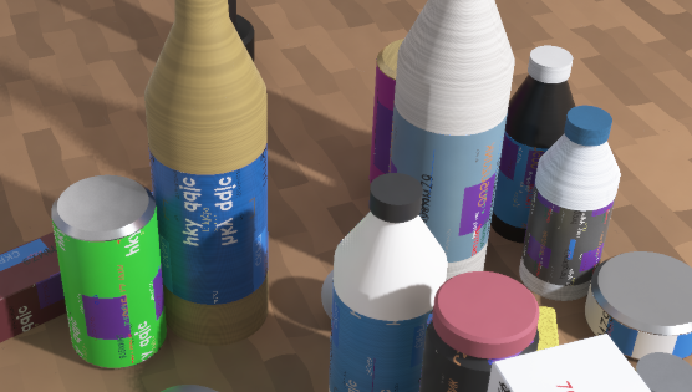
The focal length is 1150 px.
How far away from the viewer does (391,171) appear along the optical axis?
2.628ft

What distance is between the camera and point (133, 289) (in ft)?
2.409

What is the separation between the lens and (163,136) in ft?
2.285

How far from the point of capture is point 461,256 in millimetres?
815

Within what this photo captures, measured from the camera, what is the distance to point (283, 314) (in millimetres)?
825

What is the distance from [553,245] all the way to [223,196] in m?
0.248

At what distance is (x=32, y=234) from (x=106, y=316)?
0.573 feet

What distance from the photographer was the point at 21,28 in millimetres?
1130

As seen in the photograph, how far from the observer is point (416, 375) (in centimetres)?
71.0

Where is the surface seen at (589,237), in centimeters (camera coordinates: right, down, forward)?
(17.0, 2.9, 81.2)

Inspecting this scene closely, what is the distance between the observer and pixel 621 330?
791 millimetres

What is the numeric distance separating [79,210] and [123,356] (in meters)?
0.112

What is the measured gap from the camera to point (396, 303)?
66.4cm

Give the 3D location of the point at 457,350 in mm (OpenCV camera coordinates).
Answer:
(59, 82, 608)

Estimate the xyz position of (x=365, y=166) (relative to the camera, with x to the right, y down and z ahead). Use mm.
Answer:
(16, -25, 969)
